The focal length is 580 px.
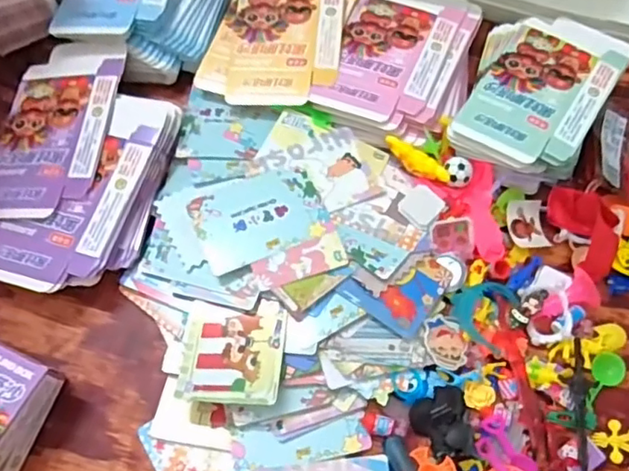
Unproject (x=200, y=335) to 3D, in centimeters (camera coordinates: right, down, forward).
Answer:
(-7.2, 6.5, 37.7)

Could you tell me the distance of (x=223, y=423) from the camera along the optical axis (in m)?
0.370

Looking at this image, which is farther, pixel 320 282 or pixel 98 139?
pixel 98 139

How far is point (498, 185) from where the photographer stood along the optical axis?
420 millimetres

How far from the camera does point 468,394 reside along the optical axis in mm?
370

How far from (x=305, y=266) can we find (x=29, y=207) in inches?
7.63

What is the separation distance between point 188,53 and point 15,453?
307 millimetres

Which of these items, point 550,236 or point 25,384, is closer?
point 25,384

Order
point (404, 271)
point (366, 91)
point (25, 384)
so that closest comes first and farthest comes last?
1. point (25, 384)
2. point (404, 271)
3. point (366, 91)

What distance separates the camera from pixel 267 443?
0.362 metres

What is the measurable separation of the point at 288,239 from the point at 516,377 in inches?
6.92

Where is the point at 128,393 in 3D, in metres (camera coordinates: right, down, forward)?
(-0.121, 0.104, 0.384)

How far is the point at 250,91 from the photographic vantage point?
452 millimetres

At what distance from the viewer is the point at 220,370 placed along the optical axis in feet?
1.193

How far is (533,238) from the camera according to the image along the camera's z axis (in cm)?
41.4

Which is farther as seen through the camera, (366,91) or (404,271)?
(366,91)

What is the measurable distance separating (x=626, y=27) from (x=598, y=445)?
32.8cm

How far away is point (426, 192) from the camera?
421 millimetres

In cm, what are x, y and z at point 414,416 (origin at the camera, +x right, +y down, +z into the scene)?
(6.5, 11.6, 36.3)

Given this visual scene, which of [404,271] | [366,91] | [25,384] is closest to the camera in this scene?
[25,384]

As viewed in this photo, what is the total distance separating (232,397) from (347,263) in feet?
0.373

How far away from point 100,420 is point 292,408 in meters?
0.123

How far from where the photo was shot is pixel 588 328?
37.8 cm
